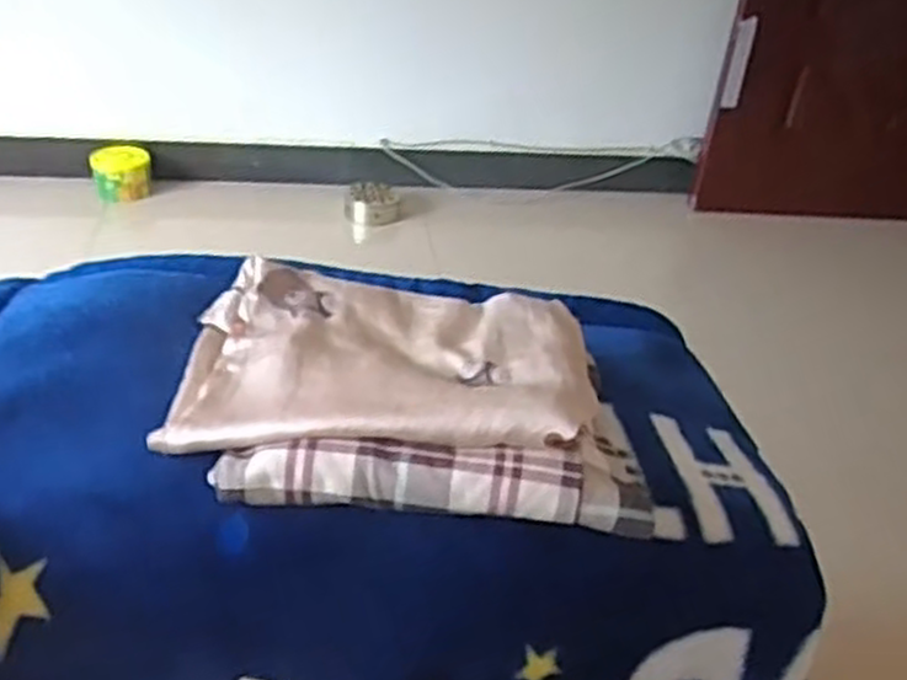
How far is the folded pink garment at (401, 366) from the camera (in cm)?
69.0
